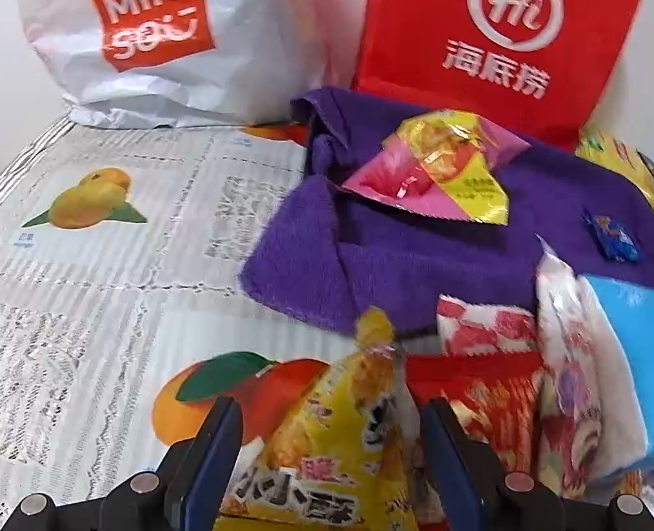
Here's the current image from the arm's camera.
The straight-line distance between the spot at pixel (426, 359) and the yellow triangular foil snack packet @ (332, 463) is 2in.
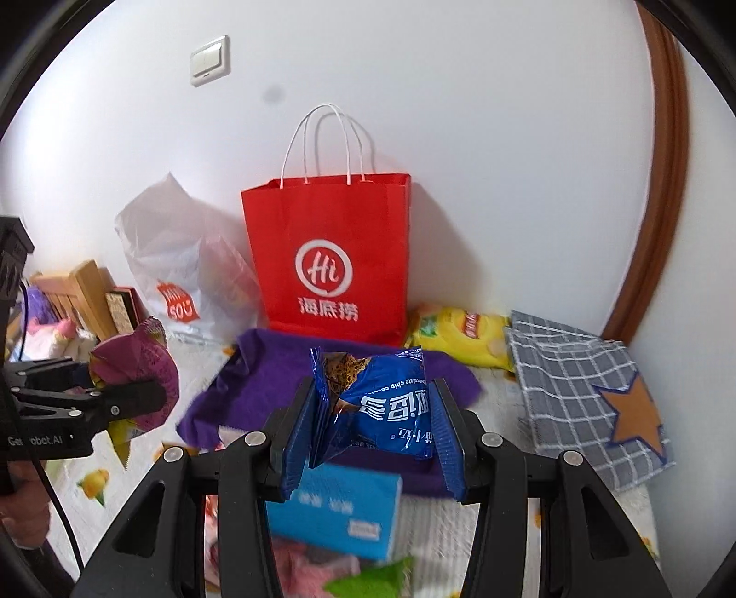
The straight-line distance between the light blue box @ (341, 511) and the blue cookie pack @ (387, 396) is 7in.
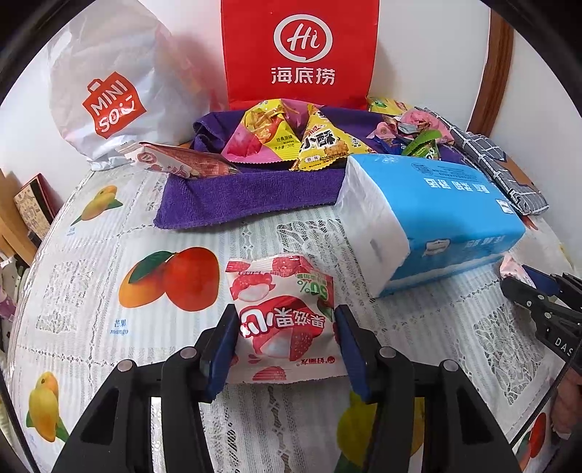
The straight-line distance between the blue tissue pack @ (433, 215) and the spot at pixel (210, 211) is 6in.
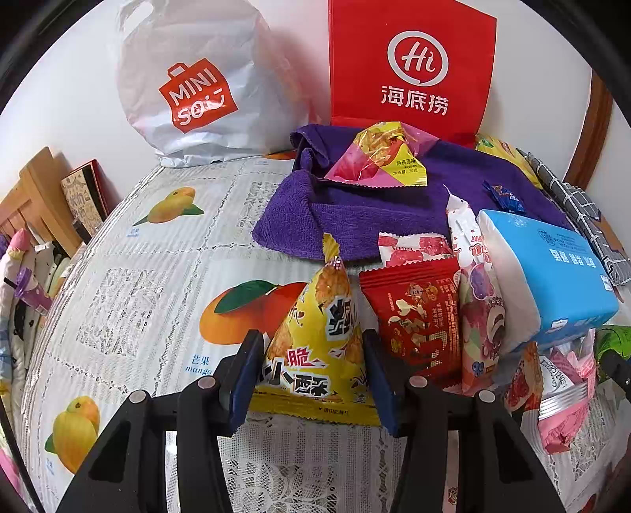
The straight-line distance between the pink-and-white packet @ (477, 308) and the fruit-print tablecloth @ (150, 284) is 8in.
